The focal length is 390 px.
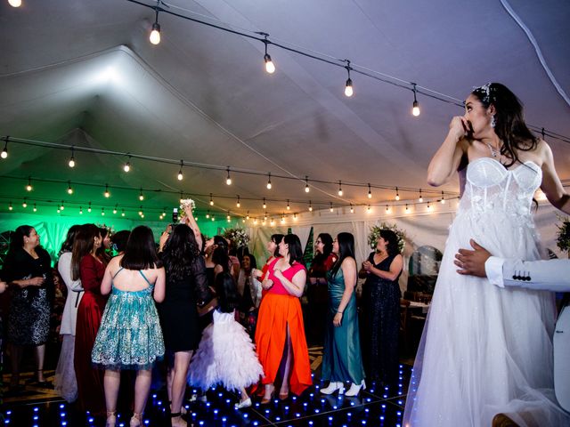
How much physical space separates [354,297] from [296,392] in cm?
113

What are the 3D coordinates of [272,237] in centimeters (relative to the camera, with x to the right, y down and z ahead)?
(-14, 28, 460)

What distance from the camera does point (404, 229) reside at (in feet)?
31.7

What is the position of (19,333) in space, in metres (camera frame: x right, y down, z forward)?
(-2.74, 1.23, 4.02)

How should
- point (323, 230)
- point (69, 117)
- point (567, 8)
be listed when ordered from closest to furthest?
point (567, 8) → point (69, 117) → point (323, 230)

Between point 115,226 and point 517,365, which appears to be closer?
point 517,365

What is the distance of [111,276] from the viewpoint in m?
3.01

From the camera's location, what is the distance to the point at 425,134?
227 inches

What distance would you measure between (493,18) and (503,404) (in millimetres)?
3529

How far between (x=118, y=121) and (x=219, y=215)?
768 cm

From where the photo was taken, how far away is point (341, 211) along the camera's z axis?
1145cm

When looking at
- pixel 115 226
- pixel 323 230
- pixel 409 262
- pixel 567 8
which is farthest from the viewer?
pixel 115 226

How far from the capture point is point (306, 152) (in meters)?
7.35

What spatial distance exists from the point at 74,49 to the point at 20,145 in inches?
135

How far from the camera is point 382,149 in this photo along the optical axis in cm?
665

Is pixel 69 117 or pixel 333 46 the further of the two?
pixel 69 117

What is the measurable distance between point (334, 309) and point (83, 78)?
502 centimetres

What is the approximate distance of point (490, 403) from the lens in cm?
116

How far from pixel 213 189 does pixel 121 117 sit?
3.60 m

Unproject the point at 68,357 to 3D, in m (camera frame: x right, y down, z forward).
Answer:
(-2.13, 1.41, 3.84)

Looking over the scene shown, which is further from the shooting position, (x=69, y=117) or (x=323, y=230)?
(x=323, y=230)

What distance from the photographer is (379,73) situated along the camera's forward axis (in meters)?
4.53

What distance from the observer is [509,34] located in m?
3.64
